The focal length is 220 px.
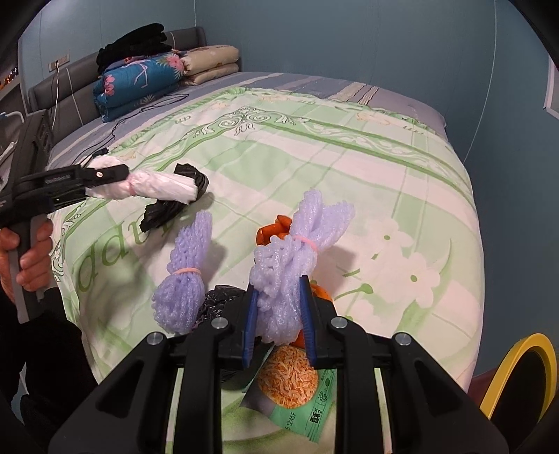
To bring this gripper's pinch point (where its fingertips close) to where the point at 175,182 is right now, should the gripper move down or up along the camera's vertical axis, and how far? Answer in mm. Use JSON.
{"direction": "up", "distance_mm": 86}

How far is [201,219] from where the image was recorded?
0.22 meters

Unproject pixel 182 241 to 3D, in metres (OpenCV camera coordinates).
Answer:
(-0.101, 0.015, 0.208)

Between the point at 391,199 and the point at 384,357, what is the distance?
0.921ft

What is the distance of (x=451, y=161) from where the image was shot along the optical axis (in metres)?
0.38

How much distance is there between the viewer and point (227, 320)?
7.8 centimetres

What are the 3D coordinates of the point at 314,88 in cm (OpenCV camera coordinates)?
(19.6, -76.8, 99.8)

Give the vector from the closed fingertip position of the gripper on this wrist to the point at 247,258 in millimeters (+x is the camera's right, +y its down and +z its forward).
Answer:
(-37, 0, 110)

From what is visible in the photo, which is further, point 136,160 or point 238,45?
point 238,45

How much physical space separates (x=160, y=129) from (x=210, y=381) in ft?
2.36

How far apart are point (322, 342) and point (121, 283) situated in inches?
10.20

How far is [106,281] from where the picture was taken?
209 mm

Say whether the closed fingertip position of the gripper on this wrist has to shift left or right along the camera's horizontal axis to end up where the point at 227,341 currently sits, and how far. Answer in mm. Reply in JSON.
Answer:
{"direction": "left", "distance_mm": 20}

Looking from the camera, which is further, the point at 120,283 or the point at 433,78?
the point at 433,78

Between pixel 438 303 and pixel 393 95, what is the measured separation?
1.36m

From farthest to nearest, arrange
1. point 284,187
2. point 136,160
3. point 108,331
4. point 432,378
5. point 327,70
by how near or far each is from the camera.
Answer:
point 327,70 → point 136,160 → point 284,187 → point 108,331 → point 432,378

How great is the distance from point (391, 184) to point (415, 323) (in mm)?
230

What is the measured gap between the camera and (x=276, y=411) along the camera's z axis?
9.3 centimetres

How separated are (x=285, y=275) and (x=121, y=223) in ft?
1.00

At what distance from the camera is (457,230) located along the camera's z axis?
23.5 centimetres

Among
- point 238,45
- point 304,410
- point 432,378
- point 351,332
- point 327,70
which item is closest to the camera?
point 432,378

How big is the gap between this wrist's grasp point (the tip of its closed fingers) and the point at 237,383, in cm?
10.4

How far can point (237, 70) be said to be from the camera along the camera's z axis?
1.61m

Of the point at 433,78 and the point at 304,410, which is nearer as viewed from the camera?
the point at 304,410

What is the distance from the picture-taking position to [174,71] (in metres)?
1.06

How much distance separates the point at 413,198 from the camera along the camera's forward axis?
286 millimetres

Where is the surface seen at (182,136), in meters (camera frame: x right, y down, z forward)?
(-0.263, -0.246, 0.502)
